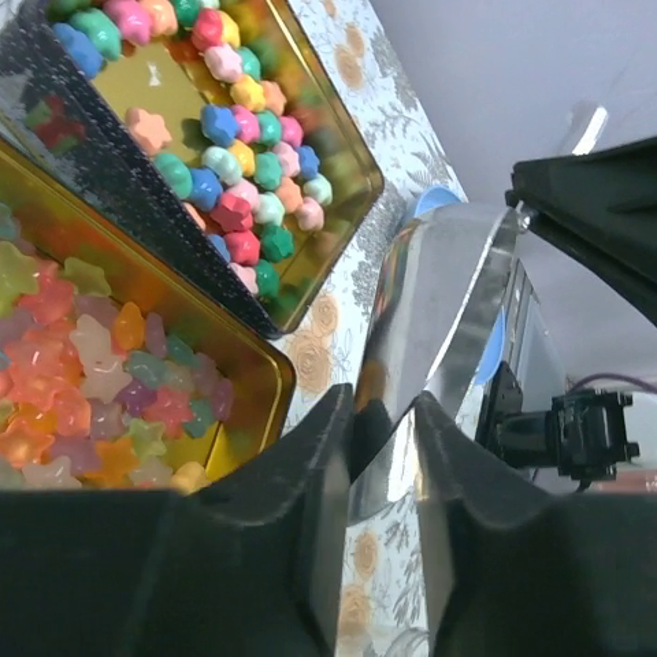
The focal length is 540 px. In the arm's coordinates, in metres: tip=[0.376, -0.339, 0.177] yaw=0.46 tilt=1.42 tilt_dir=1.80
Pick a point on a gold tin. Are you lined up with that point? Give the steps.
Gold tin: at (58, 222)
Going straight down, the gripper lands at: (99, 452)
Offset right in the picture: about -0.049 m
Offset up in the picture: about 0.077 m
Picture right, in the arm's axes = (cos(yaw), sin(yaw)) = (cos(0.46), sin(0.46)) = (0.896, 0.444)
Picture up, in the arm's axes = (-sin(yaw), cos(yaw)) = (-0.444, 0.896)
Move = offset right * picture right + offset up * picture up = -0.049 * (0.896, 0.444) + 0.077 * (-0.444, 0.896) = (-0.078, 0.047) m
Goal = tip + move = (0.376, -0.339) + (-0.078, 0.047) = (0.298, -0.292) m
Length of the move = sqrt((-0.078)^2 + 0.047^2) = 0.091 m
Lined up (within 0.02 m)? 0.091 >= 0.02, so no
